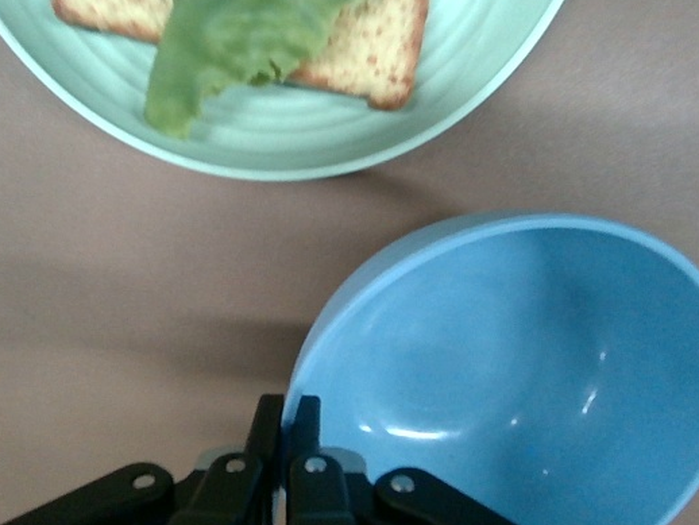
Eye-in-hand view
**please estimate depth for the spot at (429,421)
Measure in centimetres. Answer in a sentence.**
The range from the camera to the spot at (429,421) is 20.4 cm.

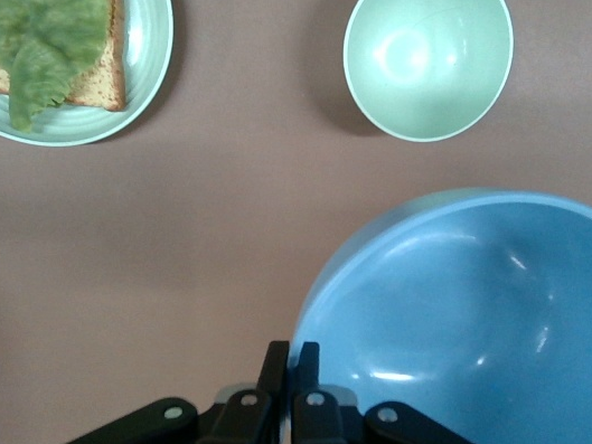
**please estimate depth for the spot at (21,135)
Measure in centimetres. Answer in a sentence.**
The range from the camera to the spot at (21,135) is 35.9 cm.

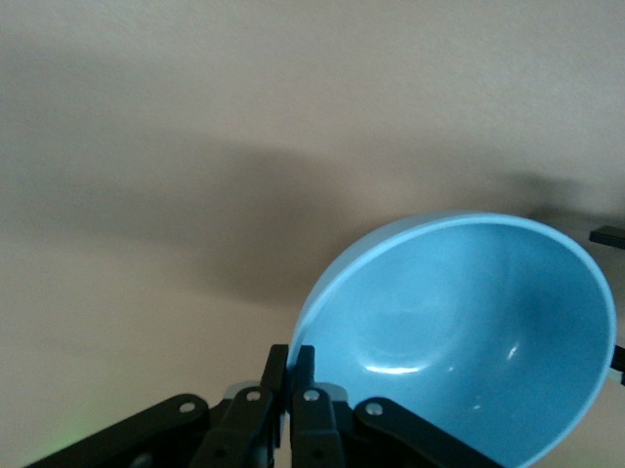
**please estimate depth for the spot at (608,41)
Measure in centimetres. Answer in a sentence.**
The range from the camera to the spot at (608,41) is 26.1 cm.

